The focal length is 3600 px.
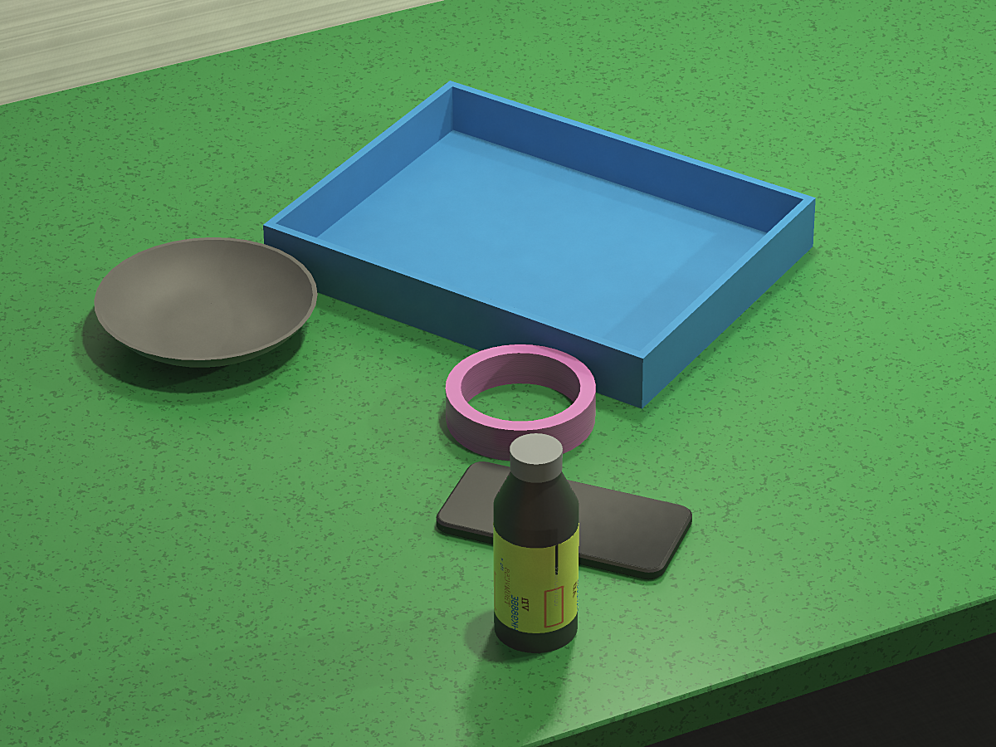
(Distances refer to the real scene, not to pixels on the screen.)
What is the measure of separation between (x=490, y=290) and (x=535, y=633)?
38.2cm

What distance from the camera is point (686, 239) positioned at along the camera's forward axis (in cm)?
246.3

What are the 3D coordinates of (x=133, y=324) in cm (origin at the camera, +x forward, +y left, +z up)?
(237.1, 24.0, 3.2)

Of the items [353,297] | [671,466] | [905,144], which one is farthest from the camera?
[905,144]

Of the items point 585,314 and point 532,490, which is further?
point 585,314

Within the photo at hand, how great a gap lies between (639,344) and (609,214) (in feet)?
0.526

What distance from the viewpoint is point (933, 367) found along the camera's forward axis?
2.340m

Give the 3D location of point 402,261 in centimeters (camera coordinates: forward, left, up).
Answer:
(244.2, 6.5, 7.6)

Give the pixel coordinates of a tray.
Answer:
(545, 237)

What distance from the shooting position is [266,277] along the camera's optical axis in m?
2.406

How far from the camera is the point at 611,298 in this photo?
240.3 centimetres

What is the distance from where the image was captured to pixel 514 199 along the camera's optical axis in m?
2.506

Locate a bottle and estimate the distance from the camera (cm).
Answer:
(535, 549), 205.7 cm

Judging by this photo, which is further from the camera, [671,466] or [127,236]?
[127,236]

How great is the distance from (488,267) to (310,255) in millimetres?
124

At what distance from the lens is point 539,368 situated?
2318 mm

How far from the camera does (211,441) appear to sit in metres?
2.275

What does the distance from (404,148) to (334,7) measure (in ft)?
0.716

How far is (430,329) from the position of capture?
237.4 cm
